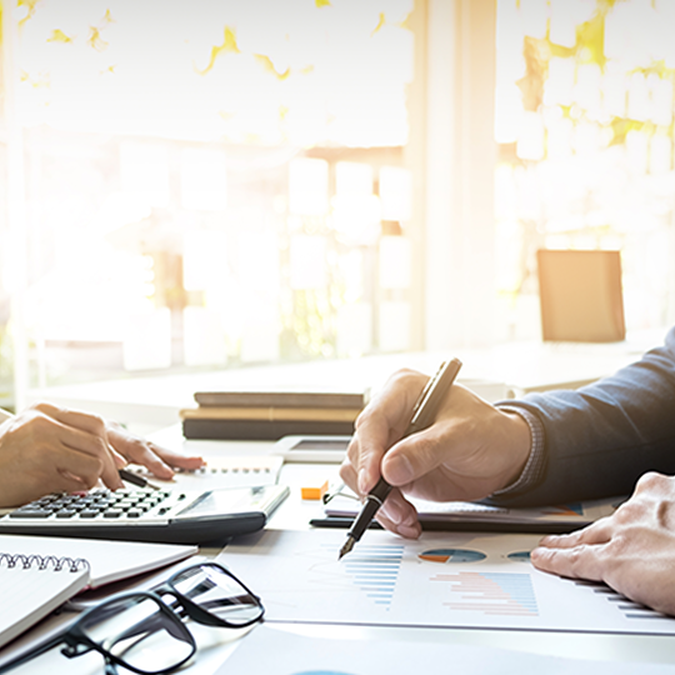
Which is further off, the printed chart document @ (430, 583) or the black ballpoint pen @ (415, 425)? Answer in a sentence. It would be the black ballpoint pen.
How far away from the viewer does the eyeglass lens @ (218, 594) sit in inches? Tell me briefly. Roughly 21.9 inches.
